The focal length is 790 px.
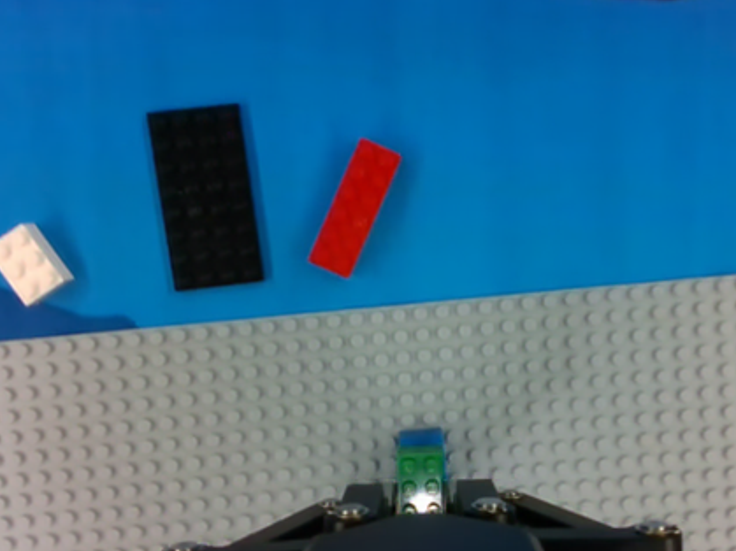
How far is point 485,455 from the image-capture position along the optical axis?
293 millimetres

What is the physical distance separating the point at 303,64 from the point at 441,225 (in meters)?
0.075

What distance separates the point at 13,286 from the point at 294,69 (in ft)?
0.403

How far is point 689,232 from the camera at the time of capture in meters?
0.284

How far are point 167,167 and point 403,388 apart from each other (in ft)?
0.377

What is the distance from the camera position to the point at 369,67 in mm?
283

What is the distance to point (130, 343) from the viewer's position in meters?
0.292

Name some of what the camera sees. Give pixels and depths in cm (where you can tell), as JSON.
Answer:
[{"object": "blue cloth", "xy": [564, 118], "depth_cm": 28.2}, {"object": "long red Lego block", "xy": [355, 209], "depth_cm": 27.8}, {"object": "small green Lego block", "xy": [422, 474]}, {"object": "grey baseplate", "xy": [176, 434], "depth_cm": 29.6}, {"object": "flat black plate", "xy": [204, 197], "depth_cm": 28.6}, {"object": "white Lego block", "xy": [30, 262], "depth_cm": 28.3}]

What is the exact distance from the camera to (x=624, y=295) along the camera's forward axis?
285mm

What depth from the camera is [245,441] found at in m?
0.296

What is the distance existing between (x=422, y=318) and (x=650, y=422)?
94 mm

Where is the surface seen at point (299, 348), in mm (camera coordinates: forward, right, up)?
(291, -25, -27)

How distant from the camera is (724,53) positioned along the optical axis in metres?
0.278

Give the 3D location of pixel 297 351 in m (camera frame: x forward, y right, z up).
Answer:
(0.292, -0.026, -0.028)

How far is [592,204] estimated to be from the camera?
0.284 m
